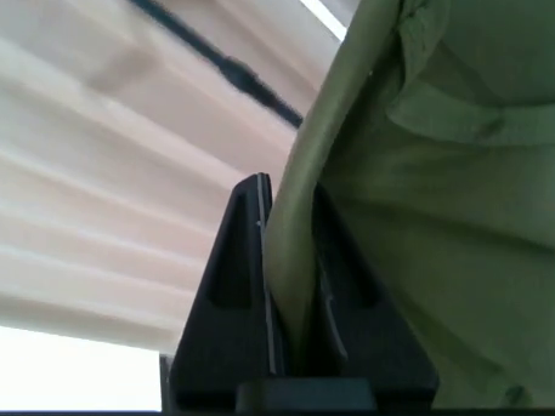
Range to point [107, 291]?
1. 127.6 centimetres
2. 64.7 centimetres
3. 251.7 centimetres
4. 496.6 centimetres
1
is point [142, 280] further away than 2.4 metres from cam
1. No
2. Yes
1
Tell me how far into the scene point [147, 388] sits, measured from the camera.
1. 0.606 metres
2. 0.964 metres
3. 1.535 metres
3
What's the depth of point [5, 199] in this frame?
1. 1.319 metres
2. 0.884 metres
2
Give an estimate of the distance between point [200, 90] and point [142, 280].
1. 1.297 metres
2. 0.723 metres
2
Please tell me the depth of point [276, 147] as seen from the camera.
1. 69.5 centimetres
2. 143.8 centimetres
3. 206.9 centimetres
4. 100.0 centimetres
4
